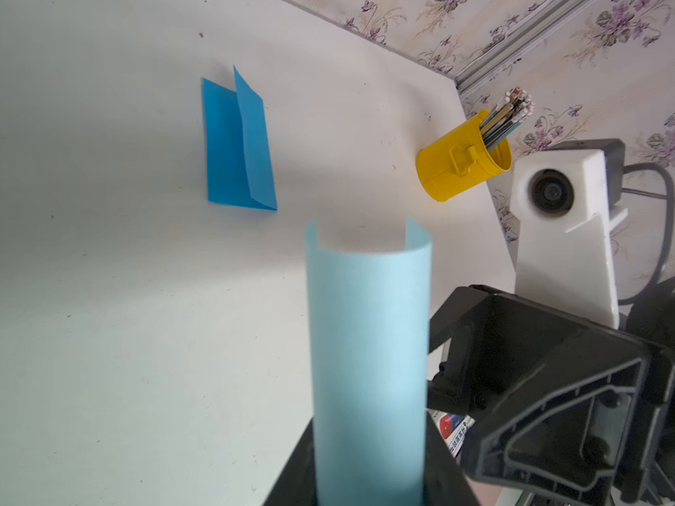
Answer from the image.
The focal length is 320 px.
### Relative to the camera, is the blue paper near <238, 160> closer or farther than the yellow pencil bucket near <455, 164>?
closer

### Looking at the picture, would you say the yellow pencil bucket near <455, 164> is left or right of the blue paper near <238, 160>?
right

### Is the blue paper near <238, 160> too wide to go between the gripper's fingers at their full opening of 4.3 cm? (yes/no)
yes

